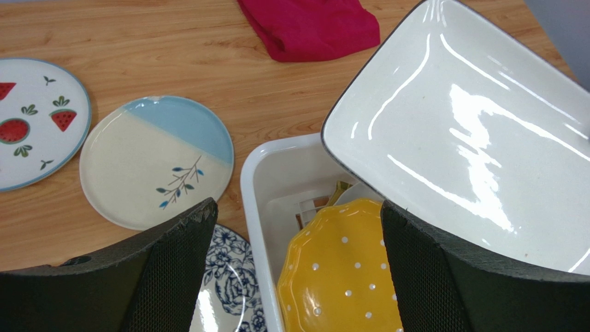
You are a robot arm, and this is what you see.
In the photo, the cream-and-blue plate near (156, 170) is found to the left of the gripper.
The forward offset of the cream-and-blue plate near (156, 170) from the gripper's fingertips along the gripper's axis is 19.0 cm.
